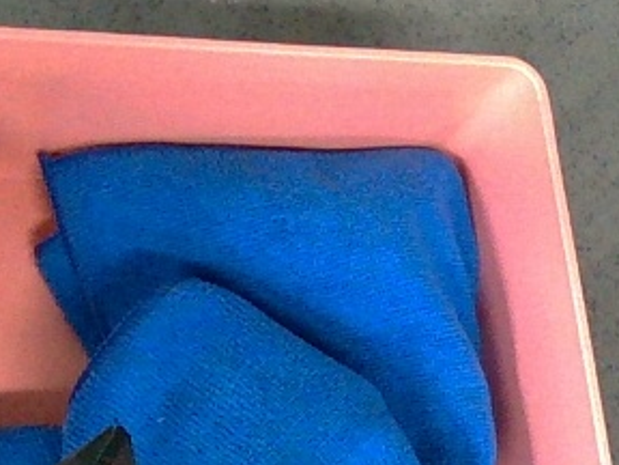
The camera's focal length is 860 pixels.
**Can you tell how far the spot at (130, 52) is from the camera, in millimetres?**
289 mm

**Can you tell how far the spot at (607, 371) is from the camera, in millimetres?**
403 mm

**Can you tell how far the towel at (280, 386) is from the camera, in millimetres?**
288 mm

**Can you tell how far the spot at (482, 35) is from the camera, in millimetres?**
451 mm

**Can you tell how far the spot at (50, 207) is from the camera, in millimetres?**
366 mm

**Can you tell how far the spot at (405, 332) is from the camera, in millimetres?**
316 mm

